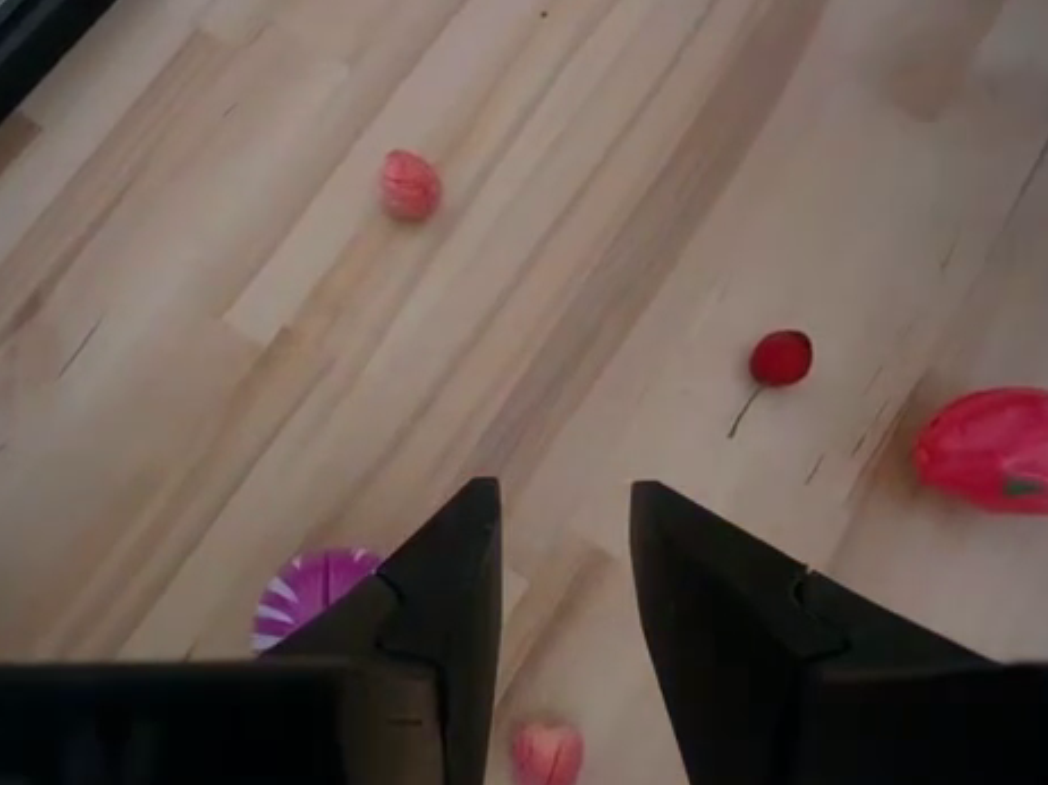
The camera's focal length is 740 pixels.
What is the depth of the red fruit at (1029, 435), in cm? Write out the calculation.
Real span ≈ 4.5 cm
Endpoints: (1029, 389), (1029, 513)
Apparent span = 513 − 389 = 124 px
Depth = focal length × real span ÷ apparent span = 740 × 4.5 ÷ 124 = 26.9 cm
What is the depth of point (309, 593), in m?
0.24
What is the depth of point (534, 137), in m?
0.32
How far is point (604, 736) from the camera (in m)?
0.27
